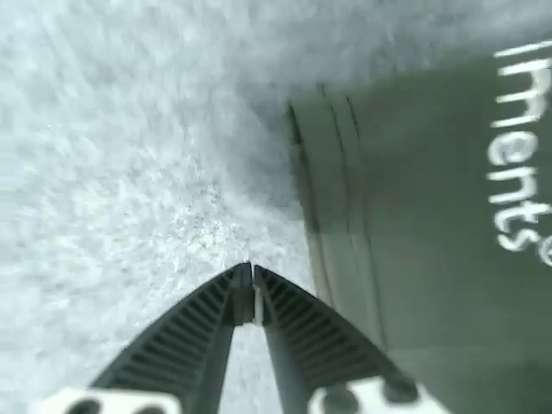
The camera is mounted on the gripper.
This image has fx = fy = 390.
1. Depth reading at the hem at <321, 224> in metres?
Maybe 0.151 meters.
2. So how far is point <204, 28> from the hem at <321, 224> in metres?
Close to 0.082 meters.
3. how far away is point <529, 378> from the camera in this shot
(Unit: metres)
Roughly 0.162 meters from the viewpoint.
